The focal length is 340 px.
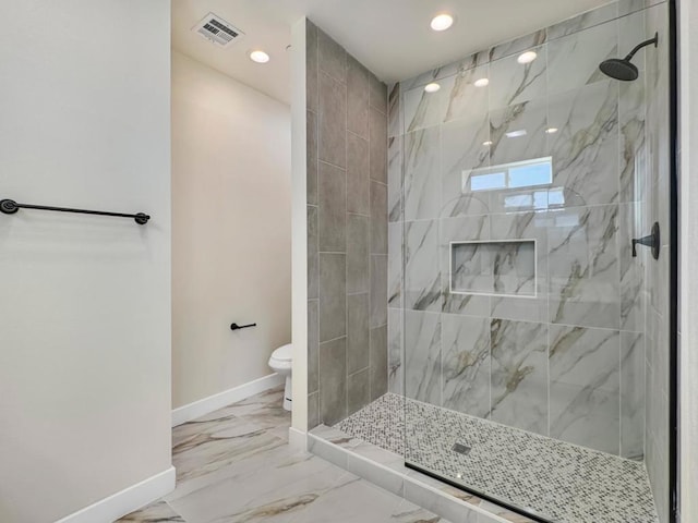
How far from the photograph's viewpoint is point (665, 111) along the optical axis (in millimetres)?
1281

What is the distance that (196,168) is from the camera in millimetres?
2477

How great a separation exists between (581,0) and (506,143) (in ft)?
2.62

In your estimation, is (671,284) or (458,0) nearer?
(671,284)

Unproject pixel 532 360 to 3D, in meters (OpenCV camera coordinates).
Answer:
(1.15, 0.62, 2.12)

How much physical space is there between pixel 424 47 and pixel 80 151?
2141 mm

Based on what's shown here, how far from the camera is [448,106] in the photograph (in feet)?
7.85

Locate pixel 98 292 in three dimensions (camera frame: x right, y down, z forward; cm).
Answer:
(-108, 13, 146)

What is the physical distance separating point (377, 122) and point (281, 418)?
2384 mm

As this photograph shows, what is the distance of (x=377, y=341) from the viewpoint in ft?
8.96

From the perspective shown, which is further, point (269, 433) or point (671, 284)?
point (269, 433)

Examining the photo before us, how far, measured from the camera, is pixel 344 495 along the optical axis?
5.57 feet

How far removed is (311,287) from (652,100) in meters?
1.96

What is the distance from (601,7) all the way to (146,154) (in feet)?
8.47

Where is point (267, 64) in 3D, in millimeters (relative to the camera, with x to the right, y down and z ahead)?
(-600, -1455, 2504)

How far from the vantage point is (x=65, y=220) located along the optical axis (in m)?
1.38

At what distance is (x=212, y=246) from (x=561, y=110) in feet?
8.18

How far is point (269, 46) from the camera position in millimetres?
2293

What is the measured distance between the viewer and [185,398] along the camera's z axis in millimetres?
2416

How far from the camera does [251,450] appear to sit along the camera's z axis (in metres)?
2.06

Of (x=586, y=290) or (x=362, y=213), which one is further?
(x=362, y=213)

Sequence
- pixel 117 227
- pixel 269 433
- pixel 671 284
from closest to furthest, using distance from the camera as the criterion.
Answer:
pixel 671 284 → pixel 117 227 → pixel 269 433

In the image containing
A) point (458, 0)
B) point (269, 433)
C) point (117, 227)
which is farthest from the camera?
point (269, 433)
